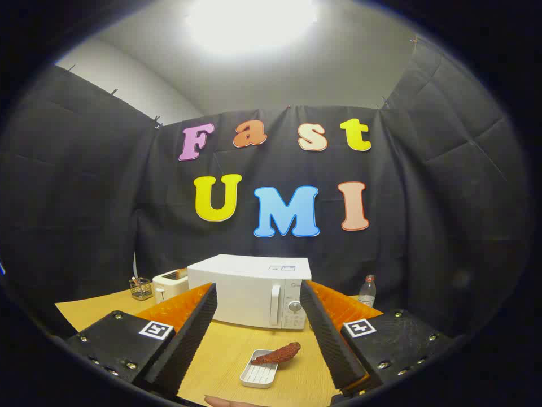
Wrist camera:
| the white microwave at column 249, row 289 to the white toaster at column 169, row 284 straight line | 0.317m. |
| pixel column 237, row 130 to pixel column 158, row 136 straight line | 0.717m. |
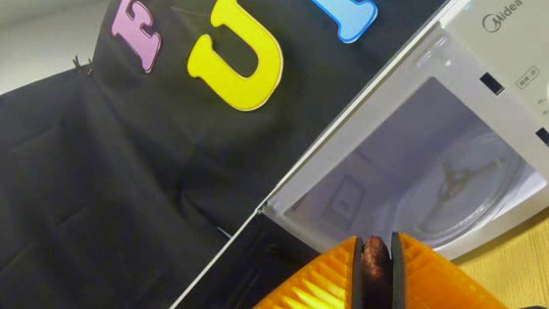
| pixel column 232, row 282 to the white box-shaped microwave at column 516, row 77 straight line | 0.320m. |
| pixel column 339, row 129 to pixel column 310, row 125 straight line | 0.516m. |
